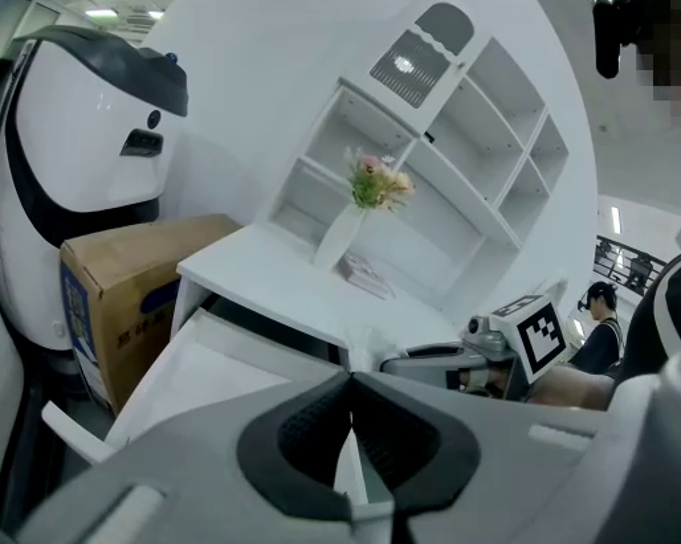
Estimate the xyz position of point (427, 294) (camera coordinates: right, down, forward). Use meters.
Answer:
(0.497, 0.129, 1.079)

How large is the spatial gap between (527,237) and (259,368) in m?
1.195

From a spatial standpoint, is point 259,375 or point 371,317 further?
point 371,317

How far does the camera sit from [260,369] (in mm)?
426

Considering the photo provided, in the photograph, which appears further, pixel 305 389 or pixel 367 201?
pixel 367 201

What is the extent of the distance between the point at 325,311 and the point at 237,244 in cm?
25.5

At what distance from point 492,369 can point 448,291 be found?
1042mm

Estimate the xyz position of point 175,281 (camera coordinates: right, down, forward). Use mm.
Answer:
(-400, 21, 412)

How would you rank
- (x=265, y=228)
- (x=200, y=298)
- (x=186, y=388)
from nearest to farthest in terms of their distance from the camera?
(x=186, y=388) < (x=200, y=298) < (x=265, y=228)

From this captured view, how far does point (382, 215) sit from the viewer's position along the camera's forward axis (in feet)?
2.939

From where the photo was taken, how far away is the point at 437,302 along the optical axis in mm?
1087

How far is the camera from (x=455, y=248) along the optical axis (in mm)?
993

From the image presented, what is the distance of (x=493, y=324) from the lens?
0.599 ft

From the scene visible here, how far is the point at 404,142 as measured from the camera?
605 millimetres

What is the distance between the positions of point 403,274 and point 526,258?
972 mm

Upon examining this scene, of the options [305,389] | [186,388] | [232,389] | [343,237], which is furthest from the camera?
[343,237]

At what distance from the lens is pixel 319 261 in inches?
23.23

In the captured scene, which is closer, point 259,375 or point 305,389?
point 305,389

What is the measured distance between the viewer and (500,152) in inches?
27.43

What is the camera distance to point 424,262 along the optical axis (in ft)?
3.307

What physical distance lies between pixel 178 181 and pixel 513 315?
1.183 metres

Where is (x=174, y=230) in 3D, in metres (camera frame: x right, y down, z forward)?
(-0.454, -0.113, 0.457)

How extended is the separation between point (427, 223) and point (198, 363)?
3.370ft
